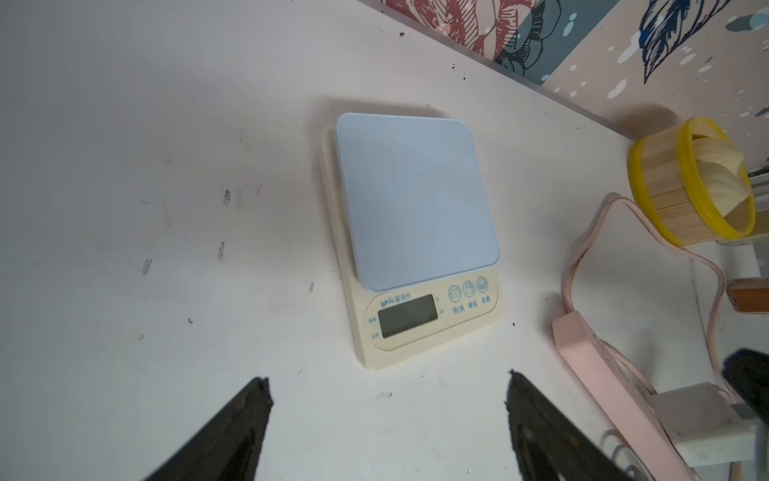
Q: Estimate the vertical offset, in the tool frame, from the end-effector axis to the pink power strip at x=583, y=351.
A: For the arm to point straight at the pink power strip at x=583, y=351, its up/down shift in the gripper frame is 10.4 centimeters down.
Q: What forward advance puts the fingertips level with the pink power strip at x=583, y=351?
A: The forward distance from the fingertips along the gripper's axis to the pink power strip at x=583, y=351 is 10.5 centimeters.
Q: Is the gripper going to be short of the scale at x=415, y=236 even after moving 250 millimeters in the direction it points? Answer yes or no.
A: No
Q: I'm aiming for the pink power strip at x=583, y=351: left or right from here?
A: To center on the pink power strip at x=583, y=351, the arm must translate right.
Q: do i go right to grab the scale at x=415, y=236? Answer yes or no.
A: Yes
